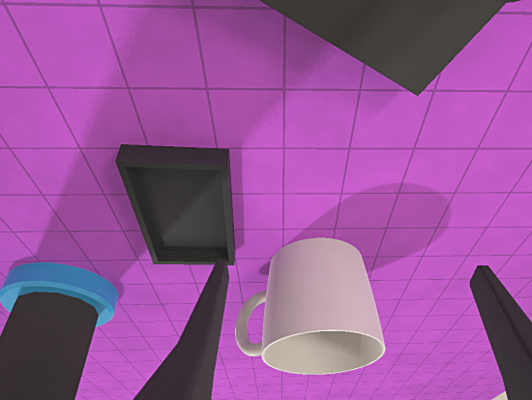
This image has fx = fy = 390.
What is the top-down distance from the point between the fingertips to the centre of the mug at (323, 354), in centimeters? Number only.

17.6

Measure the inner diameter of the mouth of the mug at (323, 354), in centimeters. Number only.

8.8

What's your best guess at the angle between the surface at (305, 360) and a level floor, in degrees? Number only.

88

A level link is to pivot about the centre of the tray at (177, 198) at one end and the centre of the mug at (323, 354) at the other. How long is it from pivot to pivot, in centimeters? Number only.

12.2

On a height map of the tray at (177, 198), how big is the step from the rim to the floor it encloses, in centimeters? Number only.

1.0

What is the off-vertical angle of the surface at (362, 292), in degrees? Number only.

5

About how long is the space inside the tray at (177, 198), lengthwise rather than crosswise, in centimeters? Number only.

9.8

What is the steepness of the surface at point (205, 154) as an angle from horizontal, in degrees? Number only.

90

